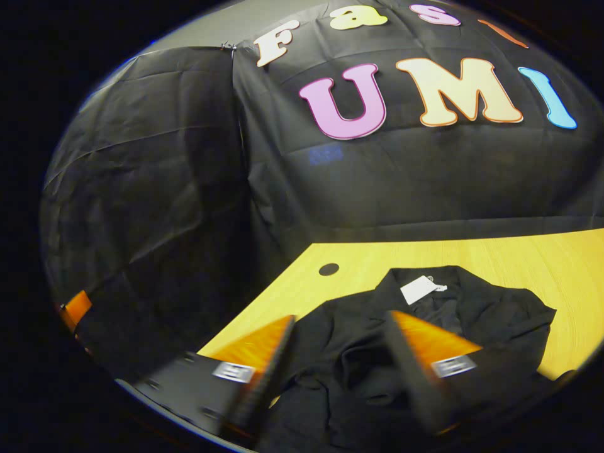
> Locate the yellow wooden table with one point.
[504, 251]
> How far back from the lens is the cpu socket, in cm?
No cpu socket in view, so I can't say.
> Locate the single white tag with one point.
[419, 289]
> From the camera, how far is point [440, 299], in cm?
It's about 27.1 cm away.
